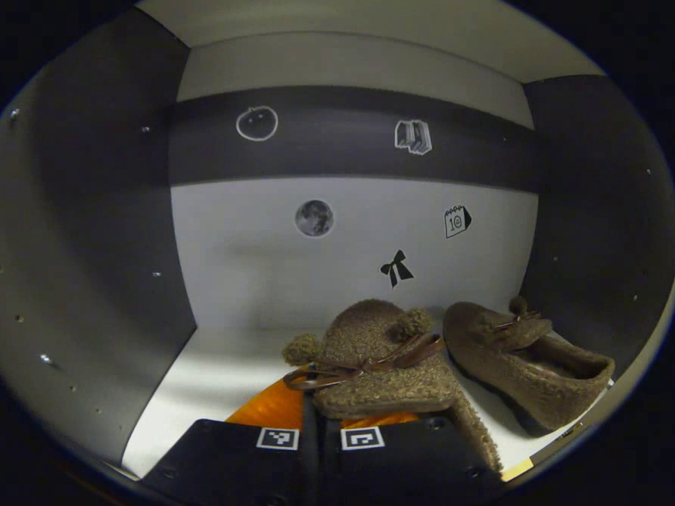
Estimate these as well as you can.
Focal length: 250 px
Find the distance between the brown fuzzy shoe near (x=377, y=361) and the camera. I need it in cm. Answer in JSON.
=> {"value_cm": 11.1}
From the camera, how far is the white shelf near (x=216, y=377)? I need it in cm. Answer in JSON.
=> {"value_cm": 19.5}
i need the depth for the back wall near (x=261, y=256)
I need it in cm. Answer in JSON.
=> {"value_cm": 25.6}
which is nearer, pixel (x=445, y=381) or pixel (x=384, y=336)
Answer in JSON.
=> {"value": "pixel (x=445, y=381)"}
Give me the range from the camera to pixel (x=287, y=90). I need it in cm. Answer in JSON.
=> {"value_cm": 19.8}
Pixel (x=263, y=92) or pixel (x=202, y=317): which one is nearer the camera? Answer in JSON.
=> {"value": "pixel (x=263, y=92)"}
